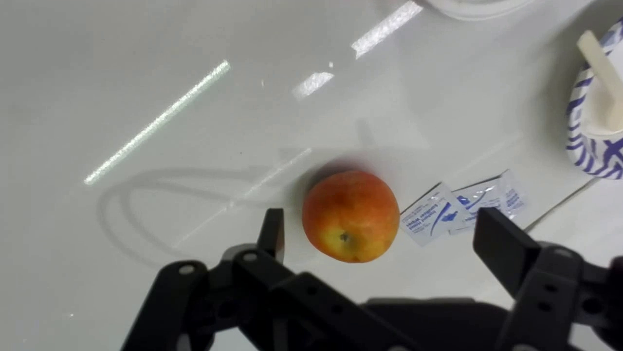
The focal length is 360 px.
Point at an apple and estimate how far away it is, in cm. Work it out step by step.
Position in the image: (350, 217)
Endpoints: (302, 216), (399, 216)
Apparent size = 399 - 302 = 97 px
Physical size ≈ 7.5 cm
Distance from the camera = focal length · physical size / apparent size = 360 · 7.5 / 97 = 27.8 cm
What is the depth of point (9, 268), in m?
0.311
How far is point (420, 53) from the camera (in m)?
0.264
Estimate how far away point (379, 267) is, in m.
0.364
